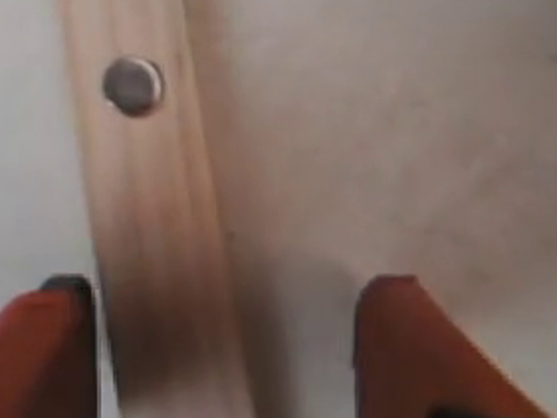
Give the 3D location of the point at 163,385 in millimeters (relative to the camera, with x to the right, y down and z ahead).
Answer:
(-15, 22, 128)

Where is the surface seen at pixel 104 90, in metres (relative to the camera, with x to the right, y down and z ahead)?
(-0.023, -0.016, 0.127)

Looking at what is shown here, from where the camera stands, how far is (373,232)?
0.14 meters

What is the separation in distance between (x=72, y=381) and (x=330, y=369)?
4.6 cm

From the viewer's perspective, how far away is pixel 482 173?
0.463 ft

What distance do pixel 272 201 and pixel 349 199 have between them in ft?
0.04

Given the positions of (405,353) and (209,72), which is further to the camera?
(209,72)

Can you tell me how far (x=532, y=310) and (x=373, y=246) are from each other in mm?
24

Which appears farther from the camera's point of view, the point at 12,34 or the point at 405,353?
the point at 12,34

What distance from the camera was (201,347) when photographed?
0.422 feet

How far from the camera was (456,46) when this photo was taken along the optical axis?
140 millimetres

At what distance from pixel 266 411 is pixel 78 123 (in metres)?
0.05

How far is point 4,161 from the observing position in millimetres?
132

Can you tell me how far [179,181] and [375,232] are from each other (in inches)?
1.18

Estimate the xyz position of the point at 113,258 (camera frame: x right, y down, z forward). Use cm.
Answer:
(-2.1, 0.6, 12.7)

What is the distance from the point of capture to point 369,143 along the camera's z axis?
0.456 feet

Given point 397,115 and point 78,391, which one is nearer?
point 78,391

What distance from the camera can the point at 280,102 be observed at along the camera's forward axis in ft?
0.45

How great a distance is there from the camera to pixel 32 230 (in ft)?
0.44

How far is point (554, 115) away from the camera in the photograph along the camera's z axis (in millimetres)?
142

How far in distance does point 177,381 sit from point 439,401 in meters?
0.05
